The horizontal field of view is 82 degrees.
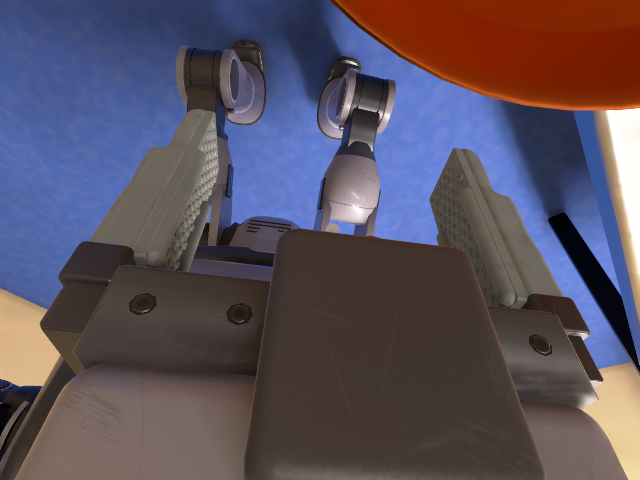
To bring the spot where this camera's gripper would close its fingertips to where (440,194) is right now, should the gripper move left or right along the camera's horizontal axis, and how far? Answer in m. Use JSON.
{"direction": "right", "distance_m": 0.046}

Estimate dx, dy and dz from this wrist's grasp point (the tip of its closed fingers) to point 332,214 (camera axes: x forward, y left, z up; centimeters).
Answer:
(56.8, -2.0, 1.6)

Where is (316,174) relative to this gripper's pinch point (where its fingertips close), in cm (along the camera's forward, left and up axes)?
(124.0, 1.8, 21.6)

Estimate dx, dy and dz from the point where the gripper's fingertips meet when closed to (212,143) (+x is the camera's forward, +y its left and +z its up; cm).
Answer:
(-1.5, 4.6, 0.3)

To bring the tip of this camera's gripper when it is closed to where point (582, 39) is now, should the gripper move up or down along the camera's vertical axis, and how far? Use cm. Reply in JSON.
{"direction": "up", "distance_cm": 8.7}

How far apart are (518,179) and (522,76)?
4.431 ft

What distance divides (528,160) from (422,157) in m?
0.384

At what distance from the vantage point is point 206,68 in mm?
688

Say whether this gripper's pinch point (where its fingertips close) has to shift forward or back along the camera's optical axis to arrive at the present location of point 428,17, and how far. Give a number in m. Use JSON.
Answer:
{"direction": "forward", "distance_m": 0.048}

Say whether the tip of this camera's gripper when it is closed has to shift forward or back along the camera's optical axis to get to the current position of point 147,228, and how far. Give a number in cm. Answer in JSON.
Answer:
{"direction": "back", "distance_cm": 6.0}

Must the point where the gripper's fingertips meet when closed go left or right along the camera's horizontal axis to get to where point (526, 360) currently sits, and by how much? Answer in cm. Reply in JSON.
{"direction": "right", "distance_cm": 3.5}

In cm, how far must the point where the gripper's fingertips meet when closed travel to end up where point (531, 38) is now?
16.4

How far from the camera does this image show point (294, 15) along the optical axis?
1.015m

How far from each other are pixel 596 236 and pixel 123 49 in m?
1.938

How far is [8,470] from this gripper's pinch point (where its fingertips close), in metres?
0.320

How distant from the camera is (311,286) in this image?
0.049m

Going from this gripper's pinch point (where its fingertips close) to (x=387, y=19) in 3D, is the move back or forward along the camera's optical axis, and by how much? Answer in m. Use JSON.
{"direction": "forward", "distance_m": 0.029}

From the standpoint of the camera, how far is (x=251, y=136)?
4.219ft

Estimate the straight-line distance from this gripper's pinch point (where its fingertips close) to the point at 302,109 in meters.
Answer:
1.130

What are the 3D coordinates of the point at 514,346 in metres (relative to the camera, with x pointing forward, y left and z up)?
(0.073, -0.039, -0.021)
